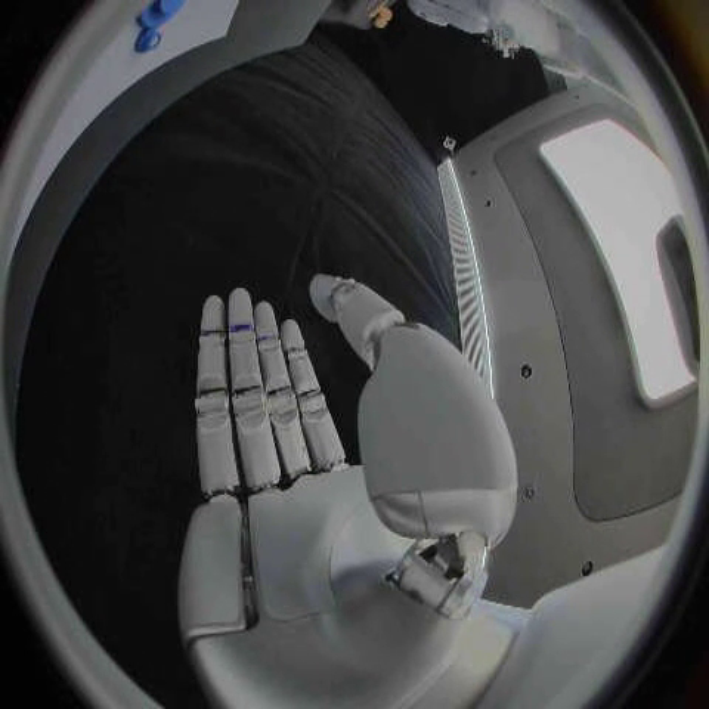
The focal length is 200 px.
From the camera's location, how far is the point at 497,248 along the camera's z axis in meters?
1.38

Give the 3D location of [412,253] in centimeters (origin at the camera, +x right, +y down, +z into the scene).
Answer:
(41.7, -52.2, 118.2)

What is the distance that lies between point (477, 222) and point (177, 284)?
2.29 metres

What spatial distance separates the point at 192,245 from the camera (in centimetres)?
42.0

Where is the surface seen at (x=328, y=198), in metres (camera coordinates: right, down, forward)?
(-0.086, -0.547, 0.769)

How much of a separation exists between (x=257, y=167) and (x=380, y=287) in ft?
2.19

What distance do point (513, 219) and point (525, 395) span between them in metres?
1.22

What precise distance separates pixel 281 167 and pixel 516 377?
5.691ft

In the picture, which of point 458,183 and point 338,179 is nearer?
point 338,179

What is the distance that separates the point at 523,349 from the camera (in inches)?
44.09

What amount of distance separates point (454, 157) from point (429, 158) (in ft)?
1.16

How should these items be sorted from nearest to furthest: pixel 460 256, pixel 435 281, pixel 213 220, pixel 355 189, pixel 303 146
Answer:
1. pixel 213 220
2. pixel 303 146
3. pixel 355 189
4. pixel 435 281
5. pixel 460 256

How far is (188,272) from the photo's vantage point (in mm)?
410

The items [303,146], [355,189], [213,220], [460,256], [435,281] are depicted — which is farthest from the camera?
[460,256]

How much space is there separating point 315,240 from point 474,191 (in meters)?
2.06

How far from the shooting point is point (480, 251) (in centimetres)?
153.2

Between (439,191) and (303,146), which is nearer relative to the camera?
(303,146)

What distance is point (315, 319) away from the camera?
25.76 inches

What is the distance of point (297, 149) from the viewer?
69.0cm

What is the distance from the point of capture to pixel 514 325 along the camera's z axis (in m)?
1.20

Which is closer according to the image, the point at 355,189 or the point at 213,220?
the point at 213,220

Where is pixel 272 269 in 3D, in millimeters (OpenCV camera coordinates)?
(-238, -213, 575)

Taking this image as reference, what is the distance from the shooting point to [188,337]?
38.6 cm
